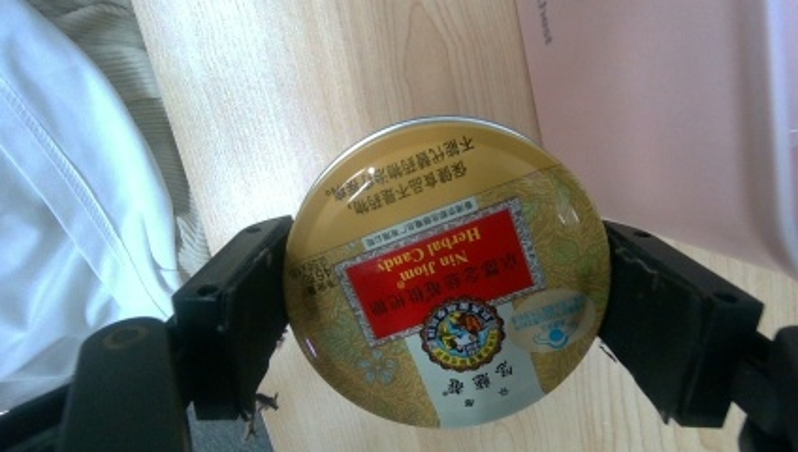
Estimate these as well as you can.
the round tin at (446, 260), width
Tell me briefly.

The breadth of the round tin at (446, 260) is about 6.4cm.

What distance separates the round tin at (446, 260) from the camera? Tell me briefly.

The distance between the lens and the round tin at (446, 260) is 7.9cm.

